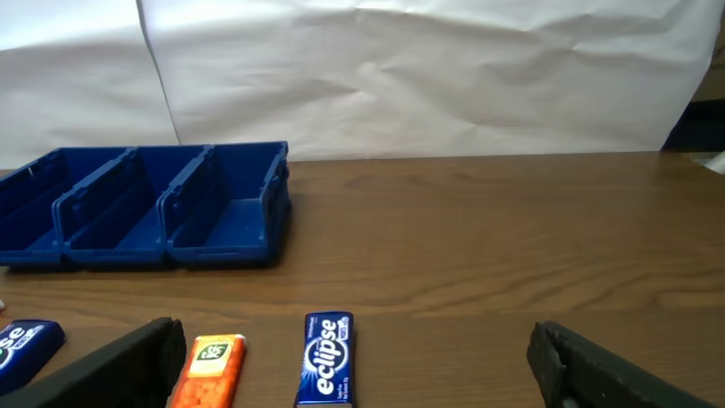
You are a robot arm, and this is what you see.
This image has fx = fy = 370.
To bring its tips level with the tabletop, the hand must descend 169 mm.
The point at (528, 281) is 0 mm above the tabletop.
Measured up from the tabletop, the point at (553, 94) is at 101 mm.
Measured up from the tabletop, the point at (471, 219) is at 0 mm.
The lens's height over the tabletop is 246 mm.
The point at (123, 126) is 69 mm above the tabletop.
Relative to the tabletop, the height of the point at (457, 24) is 200 mm.
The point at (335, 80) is 129 mm above the tabletop.
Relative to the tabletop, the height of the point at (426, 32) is 190 mm.
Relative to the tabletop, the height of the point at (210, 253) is 29 mm.
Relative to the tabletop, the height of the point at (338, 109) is 87 mm.
